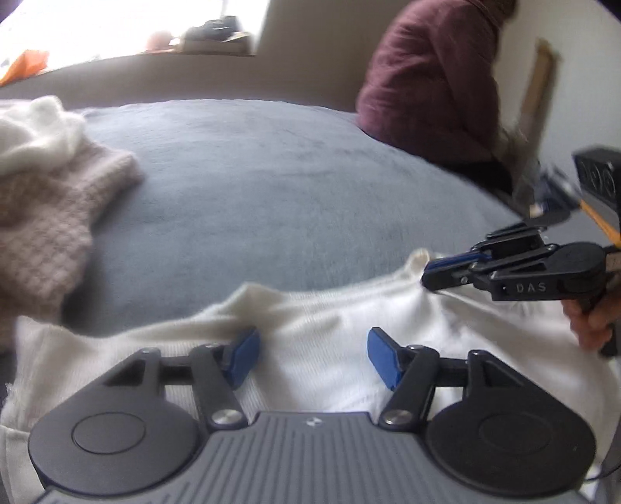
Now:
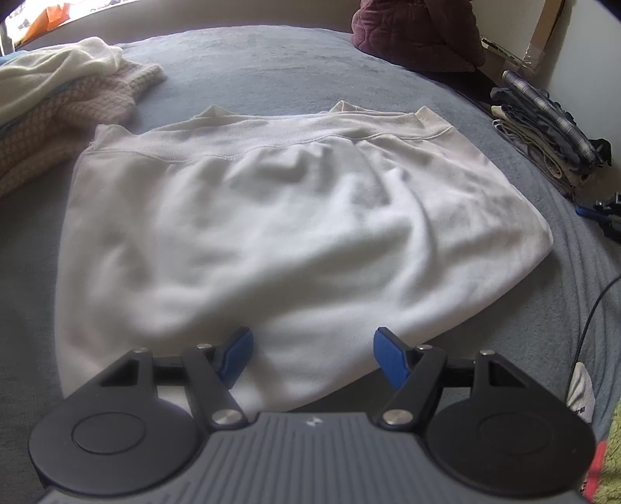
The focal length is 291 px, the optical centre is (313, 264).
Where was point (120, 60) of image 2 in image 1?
[80, 139]
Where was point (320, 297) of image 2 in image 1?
out of view
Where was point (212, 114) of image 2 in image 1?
[244, 304]
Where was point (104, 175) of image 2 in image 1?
out of view
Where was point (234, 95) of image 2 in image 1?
[257, 230]
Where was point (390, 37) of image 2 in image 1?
[409, 122]
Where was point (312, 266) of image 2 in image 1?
out of view
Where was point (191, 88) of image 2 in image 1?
[184, 208]
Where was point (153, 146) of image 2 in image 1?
hidden
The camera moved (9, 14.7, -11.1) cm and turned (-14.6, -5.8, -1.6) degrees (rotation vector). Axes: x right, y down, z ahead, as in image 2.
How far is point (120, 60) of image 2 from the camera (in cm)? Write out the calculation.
Same point in image 1: (80, 139)
Lens distortion: too large to triangulate
Depth ≈ 33.2 cm
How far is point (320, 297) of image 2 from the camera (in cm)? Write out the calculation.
Same point in image 1: out of view, so can't triangulate
Depth ≈ 19.1 cm
